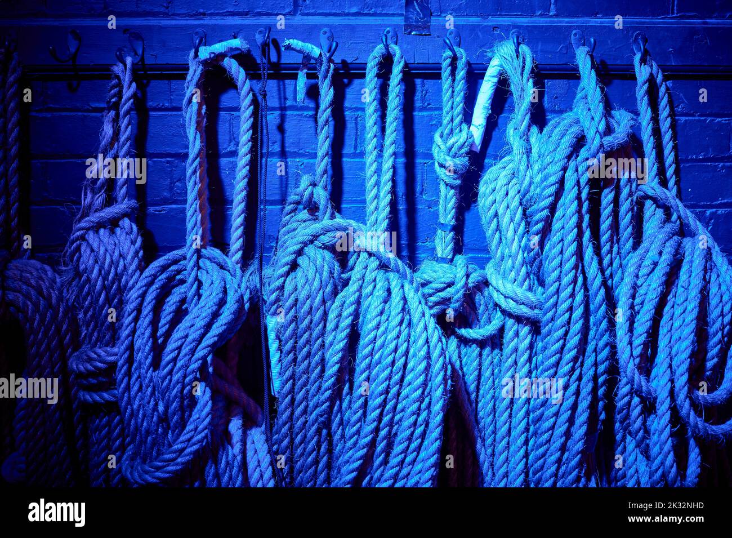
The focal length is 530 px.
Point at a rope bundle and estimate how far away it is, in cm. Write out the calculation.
Location: (187, 339)
Edge pixels: (179, 481), (201, 53)
Apparent size = √((201 - 179)² + (481 - 53)²) = 429 px
Actual size ≈ 48.7 cm
Distance from the camera = focal length × actual size / apparent size = 530 × 48.7 / 429 = 60.2 cm
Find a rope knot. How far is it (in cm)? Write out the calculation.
Location: (451, 154)
Edge pixels: (448, 185), (462, 124)
Apparent size = √((462 - 448)² + (185 - 124)²) = 63 px
Actual size ≈ 7.6 cm
Distance from the camera = focal length × actual size / apparent size = 530 × 7.6 / 63 = 63.9 cm
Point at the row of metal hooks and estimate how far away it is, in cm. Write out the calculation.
Location: (329, 44)
Edge pixels: (48, 49), (646, 40)
Apparent size = √((646 - 48)² + (49 - 40)²) = 598 px
Actual size ≈ 76.1 cm
Distance from the camera = focal length × actual size / apparent size = 530 × 76.1 / 598 = 67.4 cm
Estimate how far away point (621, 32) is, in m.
0.69
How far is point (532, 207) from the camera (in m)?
0.62
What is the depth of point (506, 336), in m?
0.62
